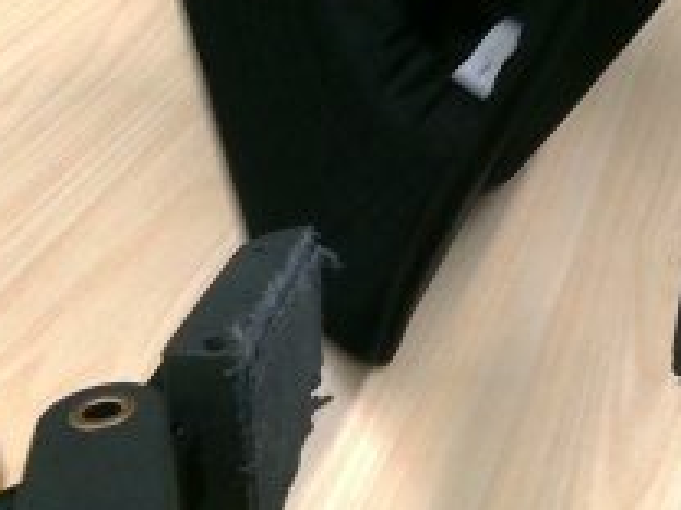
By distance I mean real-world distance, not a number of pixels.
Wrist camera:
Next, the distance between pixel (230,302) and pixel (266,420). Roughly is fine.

14 mm

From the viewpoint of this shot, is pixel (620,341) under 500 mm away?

yes

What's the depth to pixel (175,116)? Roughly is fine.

326 mm

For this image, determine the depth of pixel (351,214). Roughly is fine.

228 mm

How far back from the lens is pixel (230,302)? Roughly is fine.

84 mm

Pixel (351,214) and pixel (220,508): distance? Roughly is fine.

156 mm

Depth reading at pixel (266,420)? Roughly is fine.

80 mm

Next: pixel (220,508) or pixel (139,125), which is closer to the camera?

pixel (220,508)

